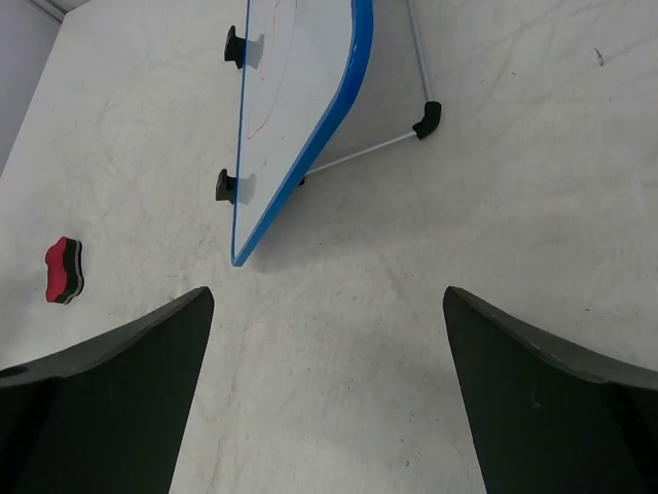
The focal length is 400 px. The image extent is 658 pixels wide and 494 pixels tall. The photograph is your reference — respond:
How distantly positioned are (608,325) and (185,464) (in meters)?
0.29

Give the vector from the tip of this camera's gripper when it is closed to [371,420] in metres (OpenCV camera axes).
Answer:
(0.025, 0.080, 0.083)

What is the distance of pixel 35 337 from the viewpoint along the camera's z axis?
0.45m

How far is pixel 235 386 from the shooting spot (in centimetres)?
28.9

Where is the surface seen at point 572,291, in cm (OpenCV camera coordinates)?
(12.1, 2.0, 20.0)

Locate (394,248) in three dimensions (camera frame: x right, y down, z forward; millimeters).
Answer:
(41, -2, 256)

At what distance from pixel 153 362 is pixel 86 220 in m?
0.44

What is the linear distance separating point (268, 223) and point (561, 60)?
199 millimetres

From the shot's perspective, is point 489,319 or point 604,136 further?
point 604,136

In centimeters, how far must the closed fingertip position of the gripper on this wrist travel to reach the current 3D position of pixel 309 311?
12.8

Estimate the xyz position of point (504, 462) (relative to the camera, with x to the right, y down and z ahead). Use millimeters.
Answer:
(44, 53, 100)

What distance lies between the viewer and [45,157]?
22.68 inches

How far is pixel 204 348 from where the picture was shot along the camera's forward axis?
0.14 m

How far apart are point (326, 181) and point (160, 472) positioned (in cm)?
22.6

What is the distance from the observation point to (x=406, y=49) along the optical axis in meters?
0.30

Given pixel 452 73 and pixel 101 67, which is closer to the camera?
pixel 452 73

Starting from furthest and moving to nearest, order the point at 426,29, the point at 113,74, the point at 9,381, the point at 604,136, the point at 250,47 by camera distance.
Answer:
1. the point at 113,74
2. the point at 250,47
3. the point at 426,29
4. the point at 604,136
5. the point at 9,381

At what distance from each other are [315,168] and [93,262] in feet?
0.93

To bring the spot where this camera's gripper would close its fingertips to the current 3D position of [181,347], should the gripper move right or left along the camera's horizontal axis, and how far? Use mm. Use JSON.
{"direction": "left", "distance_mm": 43}

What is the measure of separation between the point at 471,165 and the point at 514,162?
0.96 inches

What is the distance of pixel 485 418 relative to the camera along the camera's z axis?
112 mm

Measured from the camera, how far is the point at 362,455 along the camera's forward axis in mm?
229

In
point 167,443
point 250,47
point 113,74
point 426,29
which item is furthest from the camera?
point 113,74

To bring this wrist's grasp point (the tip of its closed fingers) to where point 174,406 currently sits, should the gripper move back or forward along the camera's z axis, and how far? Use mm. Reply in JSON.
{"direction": "back", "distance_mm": 34}

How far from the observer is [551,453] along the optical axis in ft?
0.26

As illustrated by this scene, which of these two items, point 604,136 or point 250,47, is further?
point 250,47

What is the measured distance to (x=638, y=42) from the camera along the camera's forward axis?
0.22 meters
